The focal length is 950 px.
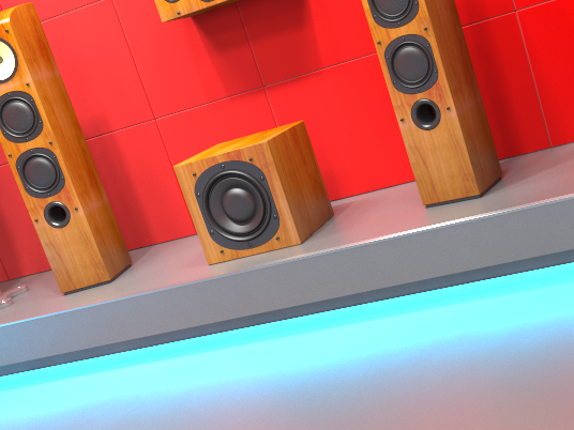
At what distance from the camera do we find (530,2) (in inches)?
128

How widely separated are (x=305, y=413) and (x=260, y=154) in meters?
1.01

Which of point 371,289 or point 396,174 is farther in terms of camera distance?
point 396,174

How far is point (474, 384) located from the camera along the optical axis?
7.25ft

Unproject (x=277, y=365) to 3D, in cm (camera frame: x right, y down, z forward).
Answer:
(-3, 45, 282)

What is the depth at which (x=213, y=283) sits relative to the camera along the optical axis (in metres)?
3.10

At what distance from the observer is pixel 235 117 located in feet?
12.4

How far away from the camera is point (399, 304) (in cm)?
301

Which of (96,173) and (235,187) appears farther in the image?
(96,173)

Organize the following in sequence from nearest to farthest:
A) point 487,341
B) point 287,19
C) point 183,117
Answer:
1. point 487,341
2. point 287,19
3. point 183,117

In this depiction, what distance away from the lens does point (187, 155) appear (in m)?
3.90

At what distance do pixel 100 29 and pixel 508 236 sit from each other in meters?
1.98

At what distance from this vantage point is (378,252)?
9.37ft

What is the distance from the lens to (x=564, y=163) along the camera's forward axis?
3.05 metres

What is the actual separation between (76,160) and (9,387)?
2.87ft

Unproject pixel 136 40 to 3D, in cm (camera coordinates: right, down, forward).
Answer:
(-59, -69, 384)

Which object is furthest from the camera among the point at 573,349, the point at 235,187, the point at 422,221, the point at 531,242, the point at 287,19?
the point at 287,19

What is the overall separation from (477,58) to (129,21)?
4.55ft

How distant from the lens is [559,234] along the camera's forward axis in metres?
2.64

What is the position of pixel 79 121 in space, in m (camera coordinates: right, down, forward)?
(-0.85, -0.39, 4.04)

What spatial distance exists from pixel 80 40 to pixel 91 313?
1222 mm

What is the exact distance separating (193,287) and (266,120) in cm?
89
